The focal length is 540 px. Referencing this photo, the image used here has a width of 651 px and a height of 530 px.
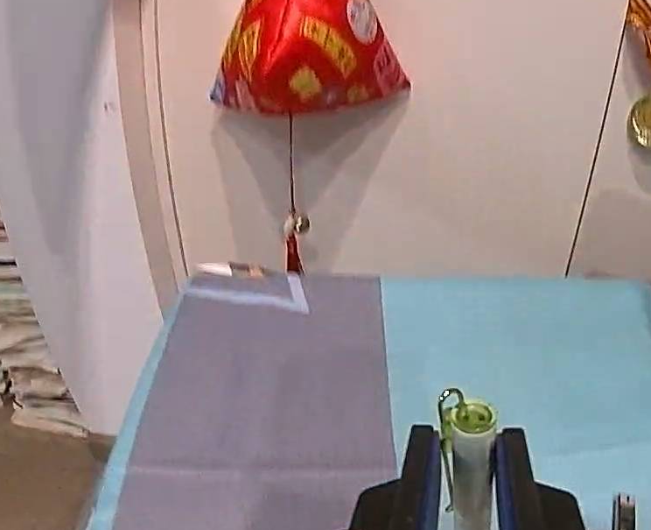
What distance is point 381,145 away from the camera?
1.972 ft

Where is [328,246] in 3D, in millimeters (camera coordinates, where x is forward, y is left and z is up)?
(686, -4, 23)

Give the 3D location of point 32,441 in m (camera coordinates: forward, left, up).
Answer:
(0.948, 0.627, -0.329)

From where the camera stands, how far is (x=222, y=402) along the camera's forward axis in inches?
13.53

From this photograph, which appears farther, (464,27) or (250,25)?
(464,27)

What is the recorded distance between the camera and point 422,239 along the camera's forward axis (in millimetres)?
662

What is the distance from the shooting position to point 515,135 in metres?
0.571

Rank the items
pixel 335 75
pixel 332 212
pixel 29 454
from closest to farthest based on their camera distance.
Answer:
pixel 335 75 → pixel 332 212 → pixel 29 454

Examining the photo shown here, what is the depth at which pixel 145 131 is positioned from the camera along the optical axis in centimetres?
61.0

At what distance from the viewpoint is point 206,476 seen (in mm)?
296

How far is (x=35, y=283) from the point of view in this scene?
698 millimetres

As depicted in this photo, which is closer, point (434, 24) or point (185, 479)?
point (185, 479)

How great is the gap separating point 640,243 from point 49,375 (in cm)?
102.0

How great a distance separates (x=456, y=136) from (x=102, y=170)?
1.349 feet

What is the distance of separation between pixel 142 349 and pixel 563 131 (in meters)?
0.626

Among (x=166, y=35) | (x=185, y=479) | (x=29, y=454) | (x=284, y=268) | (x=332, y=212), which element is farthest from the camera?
(x=29, y=454)

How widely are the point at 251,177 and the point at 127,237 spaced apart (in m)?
0.172

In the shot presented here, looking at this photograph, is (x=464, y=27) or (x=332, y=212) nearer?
(x=464, y=27)

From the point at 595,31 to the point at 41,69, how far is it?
614 mm

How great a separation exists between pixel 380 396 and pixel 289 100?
26.3 centimetres

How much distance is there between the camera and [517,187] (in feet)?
1.990

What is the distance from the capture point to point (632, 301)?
0.411 meters

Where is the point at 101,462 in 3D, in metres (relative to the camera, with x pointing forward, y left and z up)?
(0.914, 0.449, -0.352)
